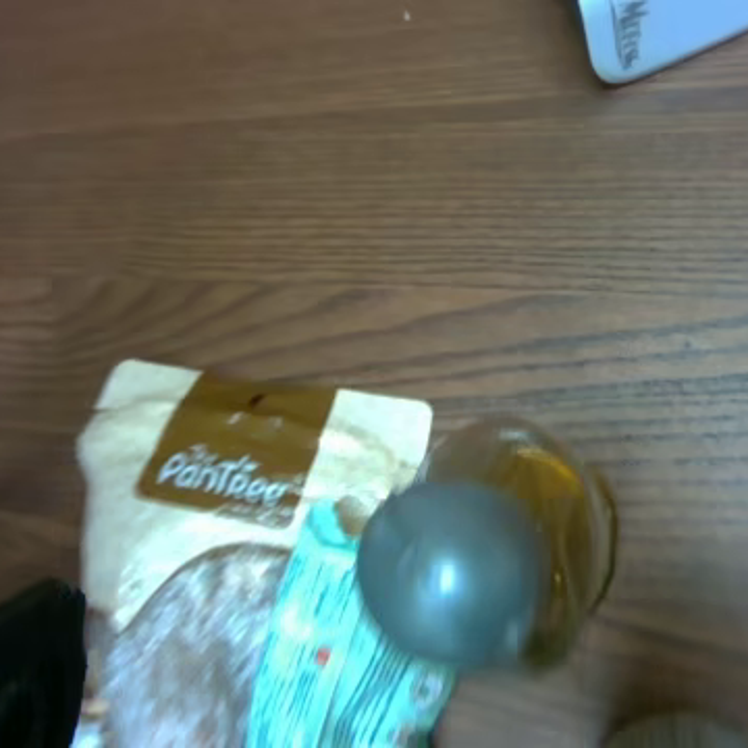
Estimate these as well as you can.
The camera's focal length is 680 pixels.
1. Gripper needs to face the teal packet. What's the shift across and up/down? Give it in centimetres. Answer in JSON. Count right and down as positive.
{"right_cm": -3.3, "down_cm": 12.4}
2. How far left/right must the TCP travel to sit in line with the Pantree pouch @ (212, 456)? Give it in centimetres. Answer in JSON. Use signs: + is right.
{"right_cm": -9.8}
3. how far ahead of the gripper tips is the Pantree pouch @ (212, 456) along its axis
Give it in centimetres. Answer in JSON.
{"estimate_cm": 16.9}
